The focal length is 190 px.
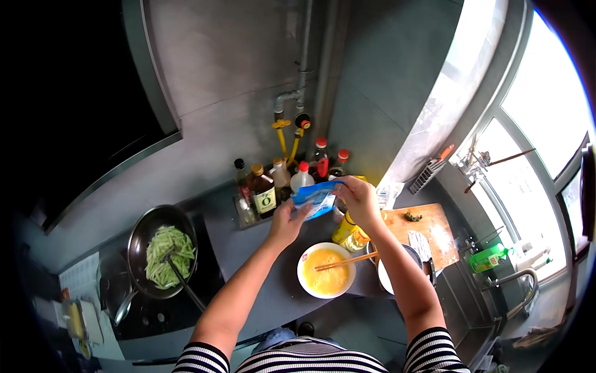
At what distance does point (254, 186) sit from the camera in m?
0.587

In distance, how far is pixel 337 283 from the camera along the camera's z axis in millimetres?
620

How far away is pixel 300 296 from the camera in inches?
23.69

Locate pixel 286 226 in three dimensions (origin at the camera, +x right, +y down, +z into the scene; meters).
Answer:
(-0.037, 0.070, 0.397)

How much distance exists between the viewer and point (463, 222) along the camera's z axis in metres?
0.773

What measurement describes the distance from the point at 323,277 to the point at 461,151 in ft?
3.074

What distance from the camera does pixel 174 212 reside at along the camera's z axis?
23.34 inches

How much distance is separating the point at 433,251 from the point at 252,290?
78.1 cm

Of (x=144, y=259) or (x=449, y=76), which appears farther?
(x=449, y=76)

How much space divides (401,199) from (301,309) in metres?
0.695

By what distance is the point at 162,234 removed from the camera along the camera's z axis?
56.9cm

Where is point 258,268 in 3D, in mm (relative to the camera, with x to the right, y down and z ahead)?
(-91, 150, 353)

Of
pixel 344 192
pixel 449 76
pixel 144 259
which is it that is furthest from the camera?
pixel 449 76

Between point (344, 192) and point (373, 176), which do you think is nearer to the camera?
point (344, 192)

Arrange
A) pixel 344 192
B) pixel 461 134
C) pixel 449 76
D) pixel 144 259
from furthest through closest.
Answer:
pixel 461 134, pixel 449 76, pixel 144 259, pixel 344 192

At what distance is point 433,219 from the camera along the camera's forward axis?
0.782m

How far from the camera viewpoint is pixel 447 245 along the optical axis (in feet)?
2.335

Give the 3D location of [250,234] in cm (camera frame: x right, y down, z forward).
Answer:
(-22.5, 16.7, 75.4)

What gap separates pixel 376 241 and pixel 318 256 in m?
0.360

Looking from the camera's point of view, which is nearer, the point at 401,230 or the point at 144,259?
the point at 144,259

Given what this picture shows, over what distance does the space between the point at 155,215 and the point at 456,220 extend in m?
1.426

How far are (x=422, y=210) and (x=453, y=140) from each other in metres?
0.395

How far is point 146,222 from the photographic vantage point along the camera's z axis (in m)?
0.549
